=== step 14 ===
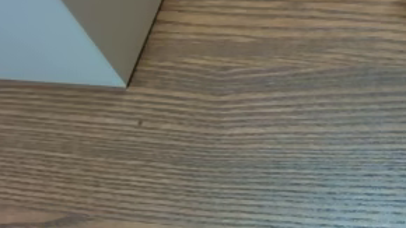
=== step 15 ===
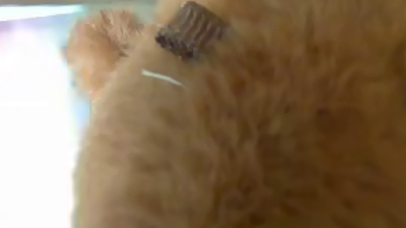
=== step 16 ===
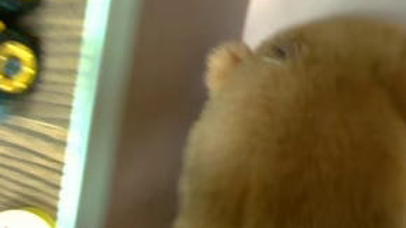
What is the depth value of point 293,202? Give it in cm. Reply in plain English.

The z-distance from the camera to point 293,202 is 9.9 centimetres.

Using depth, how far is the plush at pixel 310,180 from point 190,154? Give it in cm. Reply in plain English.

Point 190,154 lies at a distance from the plush at pixel 310,180 of about 3.1 centimetres.

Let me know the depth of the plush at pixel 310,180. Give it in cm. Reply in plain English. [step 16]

The plush at pixel 310,180 has a depth from the camera of 9.8 centimetres.

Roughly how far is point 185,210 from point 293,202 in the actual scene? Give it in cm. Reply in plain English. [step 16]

The direct distance between point 185,210 and point 293,202 works out to 2.8 centimetres.

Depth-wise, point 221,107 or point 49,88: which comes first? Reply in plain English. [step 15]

Point 221,107 and point 49,88 differ in depth, and the closer of them is point 221,107.

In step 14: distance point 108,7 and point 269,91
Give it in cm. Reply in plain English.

Going straight from point 108,7 to point 269,91 covers 9.5 centimetres.

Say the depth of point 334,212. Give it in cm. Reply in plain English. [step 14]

Judging by eye, point 334,212 is 19.6 centimetres from the camera.

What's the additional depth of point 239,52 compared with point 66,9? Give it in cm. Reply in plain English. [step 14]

The camera's distance to point 239,52 is greater than its distance to point 66,9 by 4.4 centimetres.

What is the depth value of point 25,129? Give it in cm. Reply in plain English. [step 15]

The camera is separated from point 25,129 by 29.6 centimetres.

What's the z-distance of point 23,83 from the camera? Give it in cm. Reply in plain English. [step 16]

Point 23,83 appears at a camera distance of 22.2 centimetres.

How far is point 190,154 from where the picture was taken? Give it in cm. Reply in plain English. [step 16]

Judging by eye, point 190,154 is 11.5 centimetres from the camera.

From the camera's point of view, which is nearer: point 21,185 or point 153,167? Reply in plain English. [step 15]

Of point 21,185 and point 153,167, the lower depth value goes to point 153,167.

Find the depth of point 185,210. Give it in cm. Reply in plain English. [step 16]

Point 185,210 lies at roughly 11.3 centimetres from the camera.

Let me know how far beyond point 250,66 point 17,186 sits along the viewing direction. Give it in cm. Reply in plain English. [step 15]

Taking point 250,66 as the reference, point 17,186 is farther away by 23.5 centimetres.

